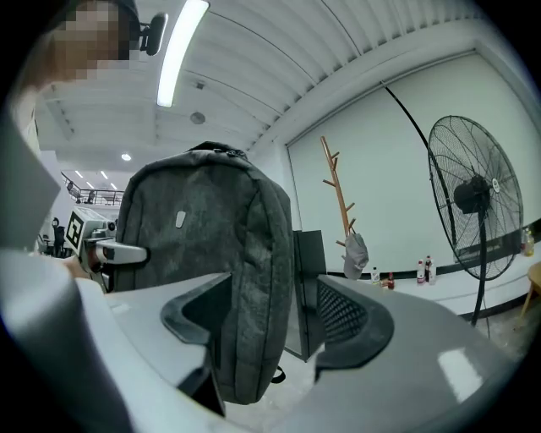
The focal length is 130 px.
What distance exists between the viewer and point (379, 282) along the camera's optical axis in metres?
0.912

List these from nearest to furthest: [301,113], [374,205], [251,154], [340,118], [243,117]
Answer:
[374,205] < [340,118] < [301,113] < [243,117] < [251,154]

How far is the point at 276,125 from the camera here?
189.5cm

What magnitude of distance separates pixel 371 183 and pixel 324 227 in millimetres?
772

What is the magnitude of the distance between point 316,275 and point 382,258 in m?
0.790

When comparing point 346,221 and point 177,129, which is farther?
point 177,129

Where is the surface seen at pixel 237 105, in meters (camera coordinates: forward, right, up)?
(1.512, -0.526, 1.604)

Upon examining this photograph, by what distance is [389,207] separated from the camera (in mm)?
1005

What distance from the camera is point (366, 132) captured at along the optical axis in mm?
1132

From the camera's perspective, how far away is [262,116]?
1.785 metres

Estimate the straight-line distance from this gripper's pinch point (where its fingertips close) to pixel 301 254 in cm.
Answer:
78.4

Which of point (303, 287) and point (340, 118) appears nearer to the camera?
point (303, 287)

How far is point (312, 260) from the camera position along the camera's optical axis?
2.980 ft

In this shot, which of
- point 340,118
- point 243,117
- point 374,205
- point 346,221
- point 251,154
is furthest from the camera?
point 251,154

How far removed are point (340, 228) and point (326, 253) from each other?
368 millimetres

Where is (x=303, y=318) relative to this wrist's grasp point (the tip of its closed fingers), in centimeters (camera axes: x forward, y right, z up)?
(60.9, 21.3, -66.0)

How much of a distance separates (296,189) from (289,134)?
3.100 feet

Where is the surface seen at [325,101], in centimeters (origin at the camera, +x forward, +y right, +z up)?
(129.7, 69.1, 148.5)

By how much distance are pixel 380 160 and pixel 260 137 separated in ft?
6.661

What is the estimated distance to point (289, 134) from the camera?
1.910 m

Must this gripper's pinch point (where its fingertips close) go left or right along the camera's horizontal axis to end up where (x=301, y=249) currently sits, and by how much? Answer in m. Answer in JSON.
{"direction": "right", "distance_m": 0.202}

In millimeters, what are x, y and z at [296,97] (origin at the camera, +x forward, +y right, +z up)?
(1492, 349, 1728)

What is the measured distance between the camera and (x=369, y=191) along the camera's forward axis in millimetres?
1159

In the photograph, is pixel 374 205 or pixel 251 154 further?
pixel 251 154

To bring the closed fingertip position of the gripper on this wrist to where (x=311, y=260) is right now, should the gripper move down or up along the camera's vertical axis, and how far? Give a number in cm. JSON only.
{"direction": "down", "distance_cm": 29.7}

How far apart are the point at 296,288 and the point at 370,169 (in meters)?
1.382

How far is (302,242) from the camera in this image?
86.5 cm
